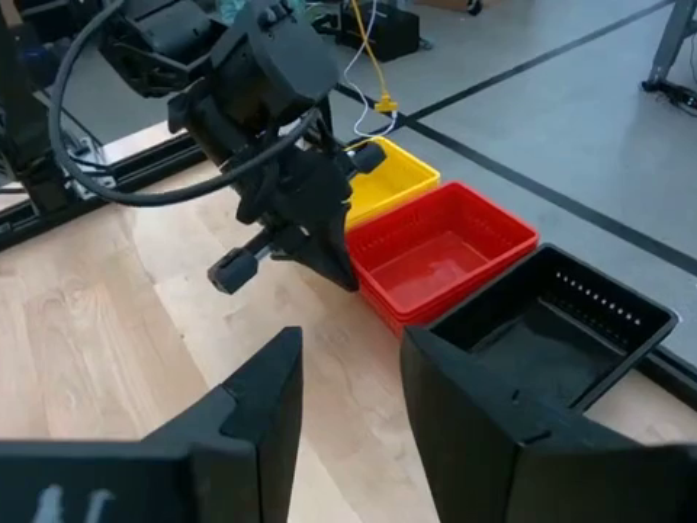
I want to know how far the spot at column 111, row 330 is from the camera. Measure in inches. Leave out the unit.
18.7
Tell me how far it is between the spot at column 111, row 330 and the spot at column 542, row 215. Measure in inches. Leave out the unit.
63.7
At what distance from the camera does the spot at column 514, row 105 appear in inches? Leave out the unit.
92.9
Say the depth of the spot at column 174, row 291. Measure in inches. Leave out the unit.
20.0
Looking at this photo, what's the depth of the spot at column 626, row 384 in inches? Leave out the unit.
15.0
